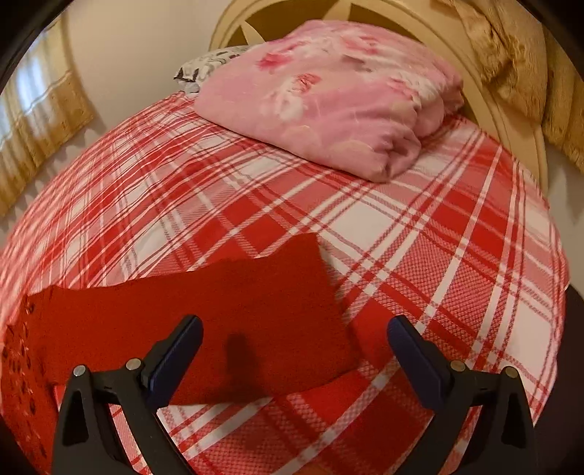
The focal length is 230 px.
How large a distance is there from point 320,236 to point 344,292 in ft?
0.183

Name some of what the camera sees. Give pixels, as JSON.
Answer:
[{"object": "cream headboard", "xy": [503, 120]}]

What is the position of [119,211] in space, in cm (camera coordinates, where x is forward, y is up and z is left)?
(26.6, 6.5, 27.4)

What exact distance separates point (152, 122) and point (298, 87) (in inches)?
23.57

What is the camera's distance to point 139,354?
0.429 ft

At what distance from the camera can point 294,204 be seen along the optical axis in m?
0.217

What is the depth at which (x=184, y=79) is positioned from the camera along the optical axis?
0.768 m

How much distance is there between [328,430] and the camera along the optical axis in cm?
9.1

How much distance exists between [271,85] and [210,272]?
314 mm

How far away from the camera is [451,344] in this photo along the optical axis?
0.105 meters

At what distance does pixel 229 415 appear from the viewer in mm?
102

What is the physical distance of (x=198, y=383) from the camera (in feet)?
0.380

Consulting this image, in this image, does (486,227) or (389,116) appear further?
(389,116)

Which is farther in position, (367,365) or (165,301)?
(165,301)

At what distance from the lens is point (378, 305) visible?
0.136 metres

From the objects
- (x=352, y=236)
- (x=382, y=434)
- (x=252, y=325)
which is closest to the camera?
(x=382, y=434)

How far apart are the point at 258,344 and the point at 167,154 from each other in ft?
1.334

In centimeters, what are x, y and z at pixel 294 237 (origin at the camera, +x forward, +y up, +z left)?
(18.6, 1.3, 0.0)
